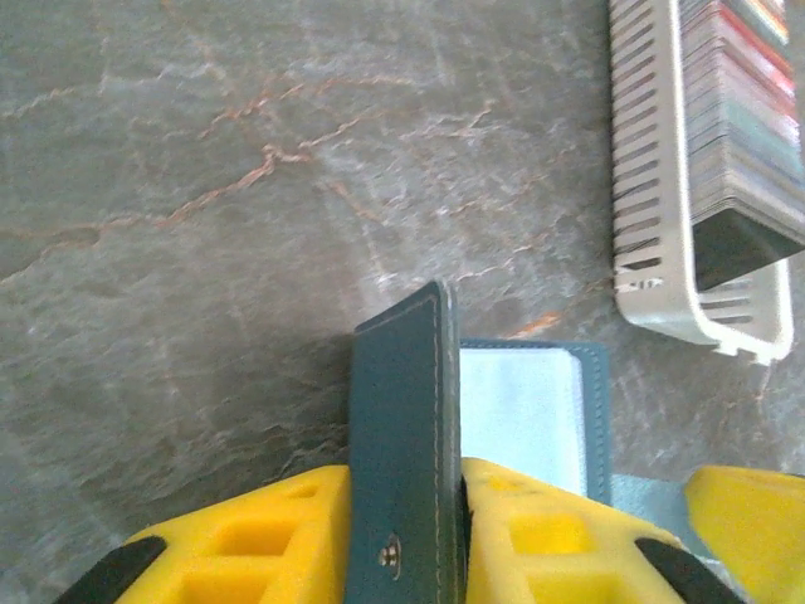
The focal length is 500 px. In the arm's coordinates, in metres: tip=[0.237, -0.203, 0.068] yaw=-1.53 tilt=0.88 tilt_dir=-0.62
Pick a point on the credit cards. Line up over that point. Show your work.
Credit cards: pixel (742, 126)
Where the gripper would land: (402, 486)
Gap right in the picture ≈ 0.185 m
Gap up in the picture ≈ 0.136 m
Picture right, in the arm's axes = (cos(yaw), sin(yaw)) = (cos(-1.53), sin(-1.53)) = (0.041, -0.999)
Picture up, in the arm's axes = (-sin(yaw), cos(yaw)) = (0.999, 0.041)
Move = gap right * picture right + gap up * picture up = 0.185 * (0.041, -0.999) + 0.136 * (0.999, 0.041) = (0.143, -0.179) m
New position = tip + move = (0.237, -0.203) + (0.143, -0.179) = (0.380, -0.382) m
Length of the move = sqrt(0.143^2 + (-0.179)^2) = 0.229 m
Lined up before moving (within 0.02 m)? 0.229 >= 0.02, so no
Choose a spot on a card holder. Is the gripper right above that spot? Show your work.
Card holder: pixel (400, 391)
Where the gripper would land: (402, 486)
Gap right in the picture ≈ 0.004 m
Gap up in the picture ≈ 0.018 m
Picture right, in the arm's axes = (cos(yaw), sin(yaw)) = (cos(-1.53), sin(-1.53)) = (0.041, -0.999)
Picture up, in the arm's axes = (-sin(yaw), cos(yaw)) = (0.999, 0.041)
Move = gap right * picture right + gap up * picture up = 0.004 * (0.041, -0.999) + 0.018 * (0.999, 0.041) = (0.018, -0.003) m
New position = tip + move = (0.237, -0.203) + (0.018, -0.003) = (0.255, -0.206) m
Length of the move = sqrt(0.018^2 + (-0.003)^2) = 0.018 m
Lined up (within 0.02 m)? 0.018 < 0.02, so yes
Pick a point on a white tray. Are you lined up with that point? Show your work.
White tray: pixel (648, 252)
Where the gripper would land: (402, 486)
Gap right in the picture ≈ 0.160 m
Gap up in the picture ≈ 0.082 m
Picture right, in the arm's axes = (cos(yaw), sin(yaw)) = (cos(-1.53), sin(-1.53)) = (0.041, -0.999)
Picture up, in the arm's axes = (-sin(yaw), cos(yaw)) = (0.999, 0.041)
Move = gap right * picture right + gap up * picture up = 0.160 * (0.041, -0.999) + 0.082 * (0.999, 0.041) = (0.088, -0.156) m
New position = tip + move = (0.237, -0.203) + (0.088, -0.156) = (0.325, -0.359) m
Length of the move = sqrt(0.088^2 + (-0.156)^2) = 0.179 m
Lined up (within 0.02 m)? 0.179 >= 0.02, so no
